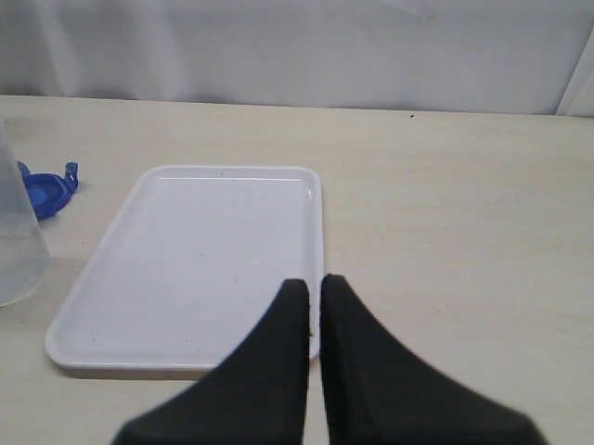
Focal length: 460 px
Input: So how far away from us is the spot at pixel column 49, row 331 in this picture?
Output: The distance between the lens and the spot at pixel column 49, row 331 is 33.8 centimeters.
Input: How far apart are the spot at pixel column 390, row 231 and the spot at pixel column 104, row 37 in real space, point to point?
Output: Straight-line distance, the spot at pixel column 390, row 231 to the spot at pixel column 104, row 37: 53.5 centimeters.
Input: how far away is the spot at pixel column 508, row 289 from the spot at pixel column 545, row 409
Output: The distance separating the spot at pixel column 545, row 409 and the spot at pixel column 508, row 289 is roughly 10.8 centimeters.
Input: Would you say the spot at pixel column 104, row 37 is behind the spot at pixel column 545, row 409, depth-wise, from the camera's view? Yes or no?
Output: Yes.
Input: I need the depth offset of the spot at pixel column 508, row 289 relative to the spot at pixel column 351, row 424, please.
Output: The depth of the spot at pixel column 508, row 289 minus the depth of the spot at pixel column 351, row 424 comes out to 32.5 centimeters.
Input: Can you tell if the spot at pixel column 390, row 231 is more than 21 centimeters away from the camera? Yes or no?
Output: Yes.
